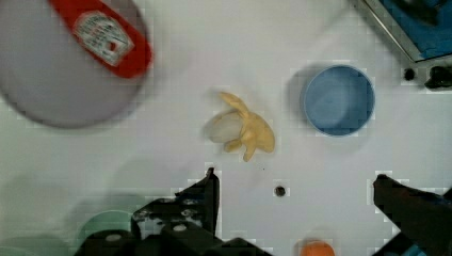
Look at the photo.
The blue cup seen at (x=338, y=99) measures 11.0 cm across.
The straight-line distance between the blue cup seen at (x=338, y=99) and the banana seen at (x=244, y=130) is 15.7 cm.
